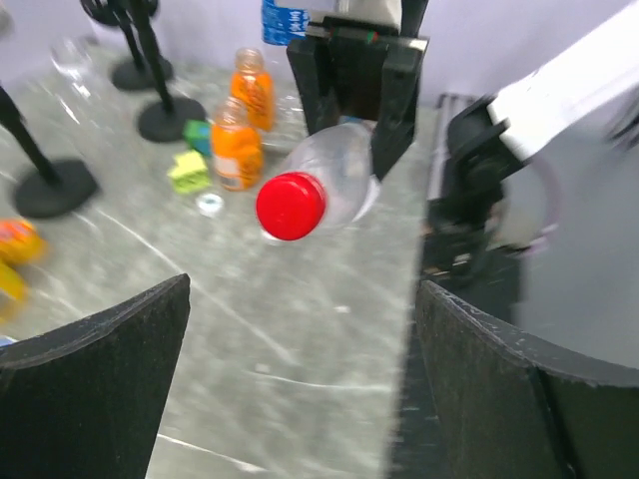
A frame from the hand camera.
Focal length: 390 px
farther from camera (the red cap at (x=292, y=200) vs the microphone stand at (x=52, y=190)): the microphone stand
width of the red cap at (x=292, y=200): 34 mm
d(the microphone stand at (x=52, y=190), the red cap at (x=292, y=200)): 463 mm
